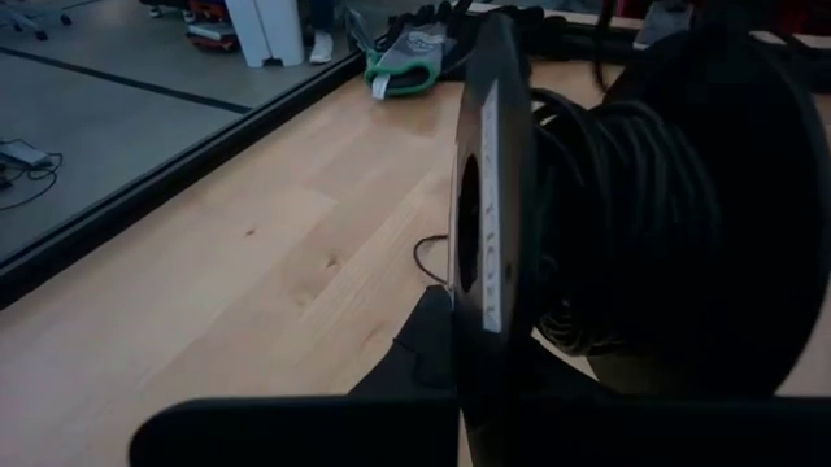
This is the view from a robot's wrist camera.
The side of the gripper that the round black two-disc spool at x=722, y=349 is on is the right.
